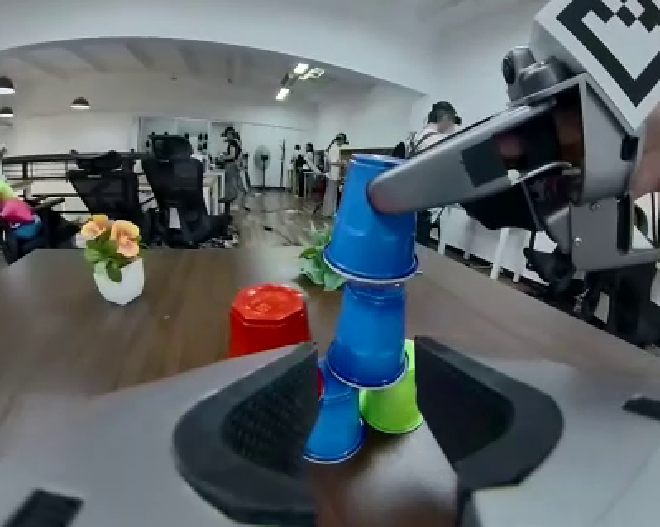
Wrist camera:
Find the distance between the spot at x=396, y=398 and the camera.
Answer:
Estimated at 22.2 cm.
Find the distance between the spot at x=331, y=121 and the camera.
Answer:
Estimated at 471.9 cm.
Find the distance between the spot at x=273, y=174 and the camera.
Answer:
Estimated at 506.7 cm.
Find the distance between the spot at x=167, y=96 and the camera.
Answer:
Estimated at 372.1 cm.
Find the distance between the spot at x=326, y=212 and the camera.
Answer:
Estimated at 449.7 cm.
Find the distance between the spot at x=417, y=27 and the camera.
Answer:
Estimated at 219.6 cm.
